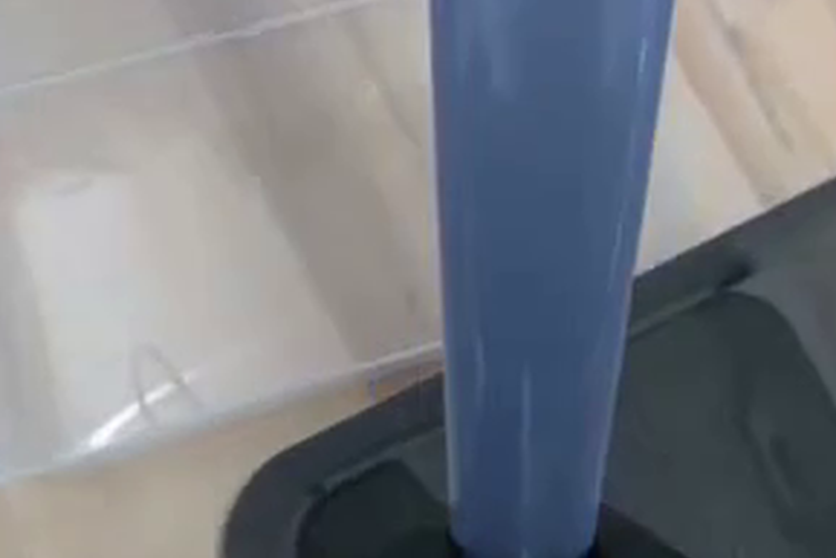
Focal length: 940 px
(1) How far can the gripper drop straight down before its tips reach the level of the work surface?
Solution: 177 millimeters.
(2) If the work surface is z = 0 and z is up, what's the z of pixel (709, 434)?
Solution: 0 millimeters.
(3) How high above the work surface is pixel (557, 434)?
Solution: 206 millimeters.
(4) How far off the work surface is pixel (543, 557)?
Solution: 196 millimeters.
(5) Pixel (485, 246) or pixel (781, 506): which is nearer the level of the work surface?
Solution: Pixel (781, 506).
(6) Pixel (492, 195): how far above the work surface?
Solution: 221 millimeters.
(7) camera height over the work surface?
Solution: 286 millimeters.
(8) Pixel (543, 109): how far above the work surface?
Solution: 227 millimeters.
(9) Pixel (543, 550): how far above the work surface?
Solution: 196 millimeters.
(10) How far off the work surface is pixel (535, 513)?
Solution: 199 millimeters.
